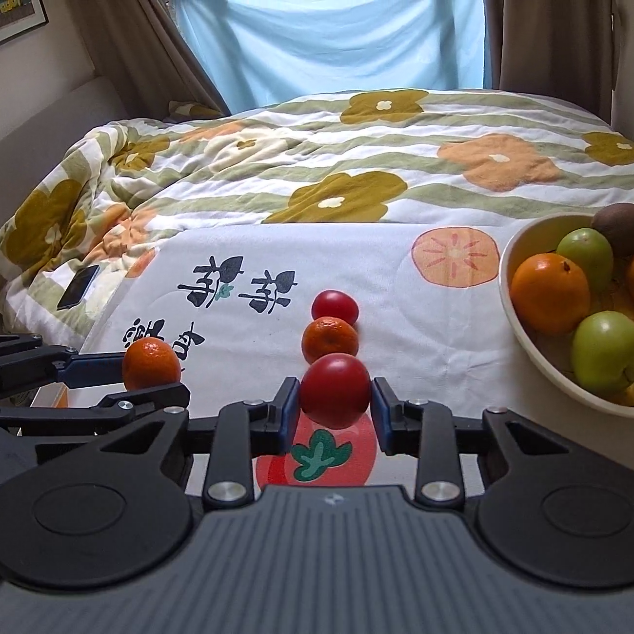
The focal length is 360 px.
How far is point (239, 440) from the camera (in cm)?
7.7
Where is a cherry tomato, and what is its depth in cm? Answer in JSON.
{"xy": [331, 302], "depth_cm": 27.3}
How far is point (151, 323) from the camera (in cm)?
32.8
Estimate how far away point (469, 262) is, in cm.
30.5
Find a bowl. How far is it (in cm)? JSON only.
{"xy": [518, 247], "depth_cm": 26.4}
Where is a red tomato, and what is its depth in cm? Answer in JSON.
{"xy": [323, 456], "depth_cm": 21.8}
